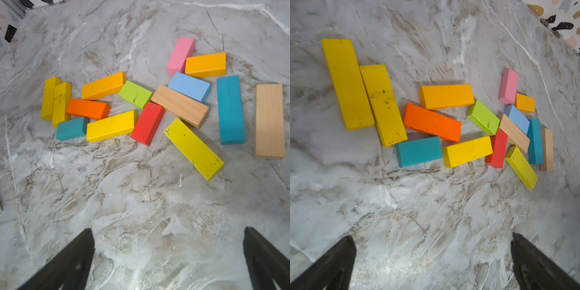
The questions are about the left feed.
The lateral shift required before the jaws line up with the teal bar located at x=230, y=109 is 7.7 centimetres right.
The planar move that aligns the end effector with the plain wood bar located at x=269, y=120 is 11.8 centimetres right and 2.5 centimetres up.
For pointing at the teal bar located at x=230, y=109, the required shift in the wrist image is up.
